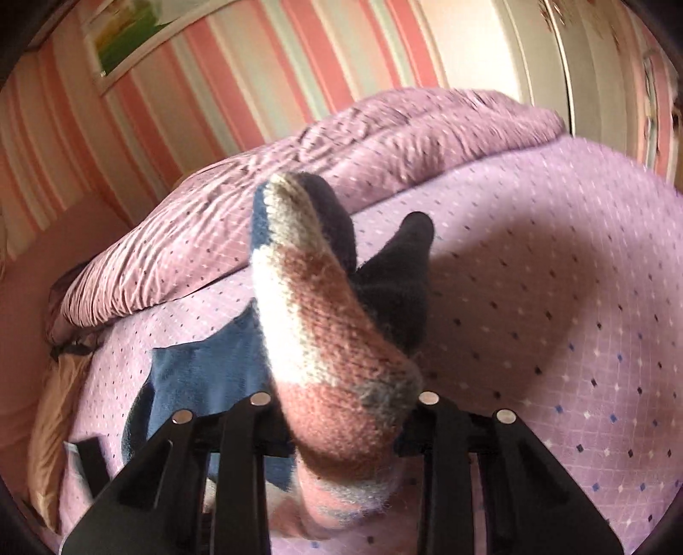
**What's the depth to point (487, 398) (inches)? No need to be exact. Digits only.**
8

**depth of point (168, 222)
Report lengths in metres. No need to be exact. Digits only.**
0.54

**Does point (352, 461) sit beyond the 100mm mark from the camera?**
Nope.

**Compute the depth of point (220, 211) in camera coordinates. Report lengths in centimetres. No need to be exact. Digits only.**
53

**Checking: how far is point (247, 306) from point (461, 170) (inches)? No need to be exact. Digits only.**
21

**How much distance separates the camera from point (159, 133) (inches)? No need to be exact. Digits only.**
41

